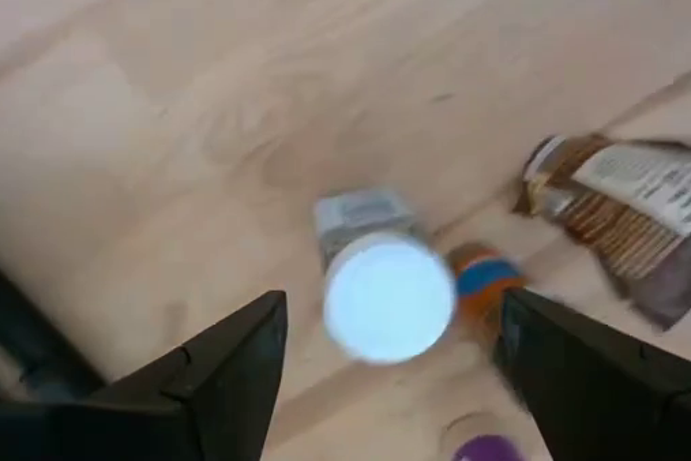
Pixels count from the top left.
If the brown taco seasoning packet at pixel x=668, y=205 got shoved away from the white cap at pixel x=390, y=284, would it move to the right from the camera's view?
yes

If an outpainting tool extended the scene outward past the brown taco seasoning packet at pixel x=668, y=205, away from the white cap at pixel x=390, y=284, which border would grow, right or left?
right

